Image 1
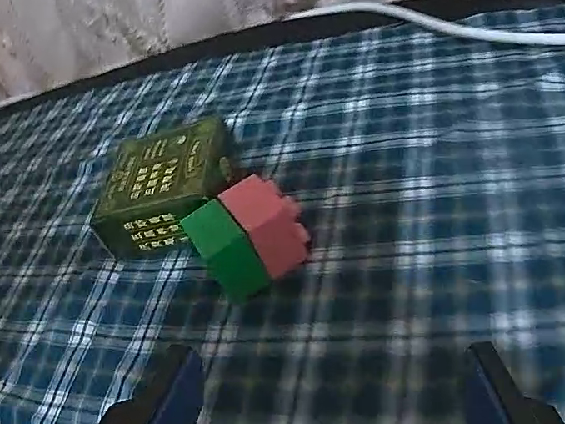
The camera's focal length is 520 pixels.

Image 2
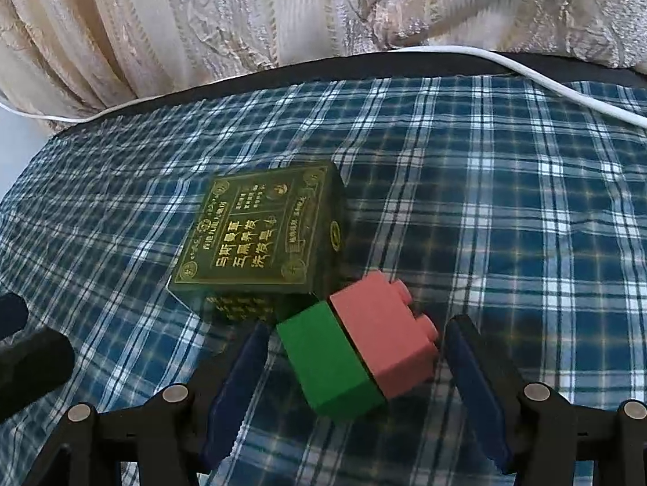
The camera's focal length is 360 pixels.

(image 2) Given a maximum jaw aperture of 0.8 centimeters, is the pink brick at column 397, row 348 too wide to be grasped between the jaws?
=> yep
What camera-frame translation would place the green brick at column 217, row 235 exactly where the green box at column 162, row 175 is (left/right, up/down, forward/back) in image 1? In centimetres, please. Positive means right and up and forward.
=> -3.8, 2.8, 4.0
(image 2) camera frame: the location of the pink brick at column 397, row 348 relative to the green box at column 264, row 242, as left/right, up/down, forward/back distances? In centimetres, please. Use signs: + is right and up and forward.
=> 4.7, -2.9, -3.7
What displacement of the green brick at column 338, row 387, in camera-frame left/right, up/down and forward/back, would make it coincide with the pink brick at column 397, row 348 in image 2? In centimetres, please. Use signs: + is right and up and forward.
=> 1.7, 1.0, 0.5
